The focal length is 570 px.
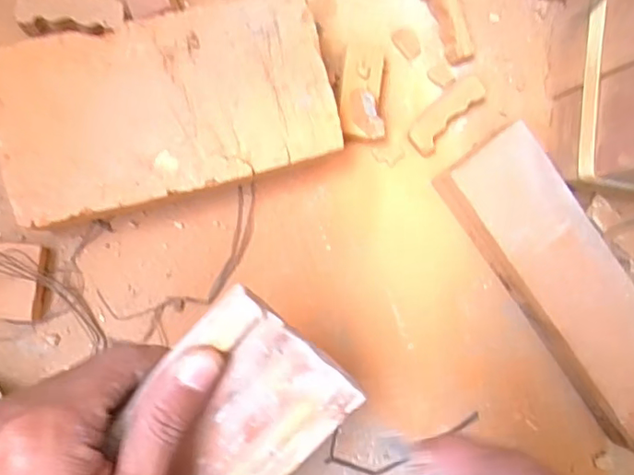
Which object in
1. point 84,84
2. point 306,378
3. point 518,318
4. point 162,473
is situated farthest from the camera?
point 518,318

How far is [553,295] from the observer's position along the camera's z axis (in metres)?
0.372

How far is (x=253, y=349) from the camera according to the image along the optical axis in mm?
205

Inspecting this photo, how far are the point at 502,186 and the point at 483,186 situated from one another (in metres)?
0.012

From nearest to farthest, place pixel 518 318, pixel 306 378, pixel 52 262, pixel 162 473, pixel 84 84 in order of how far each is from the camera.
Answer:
pixel 162 473 → pixel 306 378 → pixel 84 84 → pixel 52 262 → pixel 518 318

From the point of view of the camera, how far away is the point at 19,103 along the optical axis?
0.306m

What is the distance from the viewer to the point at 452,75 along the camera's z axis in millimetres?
400

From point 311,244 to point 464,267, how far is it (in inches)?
4.31

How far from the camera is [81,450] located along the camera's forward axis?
6.66 inches

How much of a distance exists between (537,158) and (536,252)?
0.060 meters

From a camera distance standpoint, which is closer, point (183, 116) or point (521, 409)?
point (183, 116)

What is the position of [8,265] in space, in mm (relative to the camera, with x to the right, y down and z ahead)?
(-174, 16, 316)

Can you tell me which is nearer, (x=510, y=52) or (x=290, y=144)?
(x=290, y=144)

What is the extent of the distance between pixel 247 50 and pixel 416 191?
0.150 m

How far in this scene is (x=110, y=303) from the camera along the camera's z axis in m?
0.359

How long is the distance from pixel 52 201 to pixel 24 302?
0.072 metres

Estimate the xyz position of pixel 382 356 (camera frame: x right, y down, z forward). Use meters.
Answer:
(0.045, 0.082, 0.392)

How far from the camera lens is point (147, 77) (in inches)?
12.52

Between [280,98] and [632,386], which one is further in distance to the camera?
[632,386]

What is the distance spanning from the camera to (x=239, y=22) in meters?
0.327

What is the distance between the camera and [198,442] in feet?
0.696

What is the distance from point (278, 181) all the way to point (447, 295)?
142 millimetres

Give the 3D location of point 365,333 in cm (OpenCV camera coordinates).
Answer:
(3.3, 6.6, 39.0)
